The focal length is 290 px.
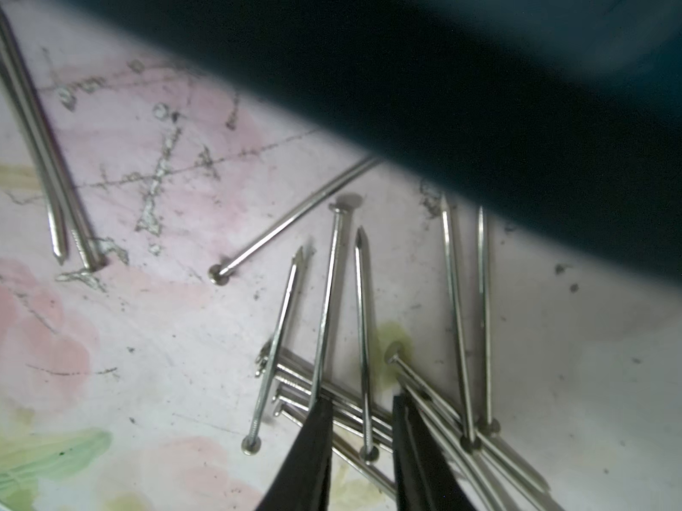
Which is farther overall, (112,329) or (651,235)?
(112,329)

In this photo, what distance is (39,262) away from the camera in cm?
11.4

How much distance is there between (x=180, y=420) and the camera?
0.12m

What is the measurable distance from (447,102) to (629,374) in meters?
0.09

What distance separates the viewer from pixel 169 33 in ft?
0.25

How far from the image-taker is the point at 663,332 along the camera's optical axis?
72 millimetres

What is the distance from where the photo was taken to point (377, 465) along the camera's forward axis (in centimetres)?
10.9

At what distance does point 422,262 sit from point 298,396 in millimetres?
65

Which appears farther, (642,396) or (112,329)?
(112,329)

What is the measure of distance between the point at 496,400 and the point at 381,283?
5.2cm

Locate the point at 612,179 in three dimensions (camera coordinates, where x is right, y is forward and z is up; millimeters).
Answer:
(65, 64, 17)

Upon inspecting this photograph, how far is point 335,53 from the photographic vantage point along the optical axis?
7.0 cm

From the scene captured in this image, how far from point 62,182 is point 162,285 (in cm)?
4.3

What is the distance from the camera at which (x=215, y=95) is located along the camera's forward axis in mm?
80

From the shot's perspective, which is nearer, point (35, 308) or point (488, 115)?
point (488, 115)

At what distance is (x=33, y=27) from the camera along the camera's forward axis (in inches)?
3.37

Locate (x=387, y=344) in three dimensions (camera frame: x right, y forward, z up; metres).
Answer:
(0.015, 0.092, -0.027)

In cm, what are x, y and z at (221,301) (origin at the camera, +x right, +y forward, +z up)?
(-4.0, 10.1, -1.5)

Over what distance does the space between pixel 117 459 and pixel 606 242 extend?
20.8 centimetres

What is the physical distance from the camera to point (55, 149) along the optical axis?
9.7 centimetres
